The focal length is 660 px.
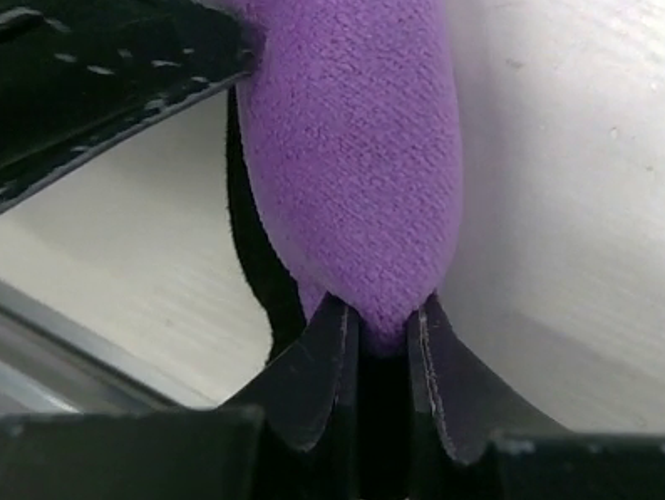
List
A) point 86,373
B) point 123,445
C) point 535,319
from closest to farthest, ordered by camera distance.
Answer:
1. point 123,445
2. point 535,319
3. point 86,373

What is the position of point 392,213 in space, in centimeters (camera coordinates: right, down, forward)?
(1.1, -0.7, 12.1)

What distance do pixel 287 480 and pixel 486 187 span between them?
123 millimetres

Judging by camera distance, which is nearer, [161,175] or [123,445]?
[123,445]

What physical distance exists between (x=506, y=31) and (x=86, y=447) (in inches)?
5.43

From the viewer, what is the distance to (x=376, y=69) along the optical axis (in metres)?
0.12

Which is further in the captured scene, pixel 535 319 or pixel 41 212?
pixel 41 212

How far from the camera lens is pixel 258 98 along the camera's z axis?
0.12 m

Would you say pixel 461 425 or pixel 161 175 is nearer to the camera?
pixel 461 425

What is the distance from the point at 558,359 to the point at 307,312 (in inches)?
2.71

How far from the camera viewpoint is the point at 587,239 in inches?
5.99

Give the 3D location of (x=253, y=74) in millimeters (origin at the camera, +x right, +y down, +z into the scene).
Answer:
(-15, -33, 125)

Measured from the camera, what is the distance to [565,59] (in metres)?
0.14

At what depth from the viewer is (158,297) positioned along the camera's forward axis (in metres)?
0.20

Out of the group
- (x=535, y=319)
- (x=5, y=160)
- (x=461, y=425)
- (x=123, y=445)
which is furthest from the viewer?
(x=535, y=319)

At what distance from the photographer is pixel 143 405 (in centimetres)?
21.5

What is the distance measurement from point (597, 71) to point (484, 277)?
5.6 centimetres

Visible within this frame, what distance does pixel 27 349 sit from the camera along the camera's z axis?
0.23 metres

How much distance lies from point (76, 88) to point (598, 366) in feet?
0.43

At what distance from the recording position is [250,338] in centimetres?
19.3

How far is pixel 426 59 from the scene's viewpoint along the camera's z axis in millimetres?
120

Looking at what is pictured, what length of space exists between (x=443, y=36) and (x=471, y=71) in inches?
1.21

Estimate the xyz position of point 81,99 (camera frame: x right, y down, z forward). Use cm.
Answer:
(-4.2, -2.5, 11.2)
